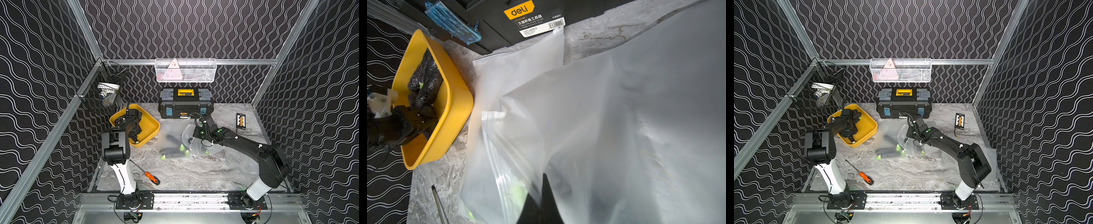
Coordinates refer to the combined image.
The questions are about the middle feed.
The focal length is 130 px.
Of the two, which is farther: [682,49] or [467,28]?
[467,28]

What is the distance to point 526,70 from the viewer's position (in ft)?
0.85

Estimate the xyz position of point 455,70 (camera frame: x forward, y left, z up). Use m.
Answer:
(0.360, 0.244, 0.106)

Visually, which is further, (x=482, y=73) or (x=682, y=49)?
(x=482, y=73)

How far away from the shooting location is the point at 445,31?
0.23 metres

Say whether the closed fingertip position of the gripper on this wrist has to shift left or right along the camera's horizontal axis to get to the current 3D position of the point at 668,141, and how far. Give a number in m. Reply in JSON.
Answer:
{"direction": "right", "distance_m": 0.156}

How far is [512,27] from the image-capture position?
227mm

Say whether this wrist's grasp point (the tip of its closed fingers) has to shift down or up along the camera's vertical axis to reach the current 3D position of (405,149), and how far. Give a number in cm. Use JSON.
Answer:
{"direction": "down", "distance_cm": 5.0}

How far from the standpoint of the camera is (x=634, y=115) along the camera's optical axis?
0.17 metres

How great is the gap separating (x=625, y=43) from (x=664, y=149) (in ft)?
0.48

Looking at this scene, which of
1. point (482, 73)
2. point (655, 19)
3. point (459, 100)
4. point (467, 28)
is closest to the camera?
point (655, 19)

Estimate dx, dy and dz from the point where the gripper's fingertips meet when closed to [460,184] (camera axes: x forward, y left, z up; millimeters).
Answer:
(218, 201, -124)

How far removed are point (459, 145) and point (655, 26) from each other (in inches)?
18.02

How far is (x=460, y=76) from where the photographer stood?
1.163 ft

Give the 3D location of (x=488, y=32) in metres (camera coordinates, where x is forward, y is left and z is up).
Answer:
(0.238, 0.099, 0.138)

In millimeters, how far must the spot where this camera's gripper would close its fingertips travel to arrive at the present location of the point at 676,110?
182

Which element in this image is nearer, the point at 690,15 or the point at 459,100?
the point at 690,15

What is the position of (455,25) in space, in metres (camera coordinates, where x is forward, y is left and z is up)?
(0.209, 0.143, 0.131)

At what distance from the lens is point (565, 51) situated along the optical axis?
0.23 meters

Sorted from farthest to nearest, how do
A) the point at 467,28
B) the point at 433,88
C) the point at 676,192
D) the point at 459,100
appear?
the point at 433,88, the point at 459,100, the point at 467,28, the point at 676,192

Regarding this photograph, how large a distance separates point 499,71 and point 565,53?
6.21 inches

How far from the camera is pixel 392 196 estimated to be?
17.41 inches

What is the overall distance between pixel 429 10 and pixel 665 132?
36.7 centimetres

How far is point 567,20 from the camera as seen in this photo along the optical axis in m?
0.21

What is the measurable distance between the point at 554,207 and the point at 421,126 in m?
0.43

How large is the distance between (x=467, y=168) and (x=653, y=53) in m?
0.39

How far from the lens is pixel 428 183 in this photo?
38.6 centimetres
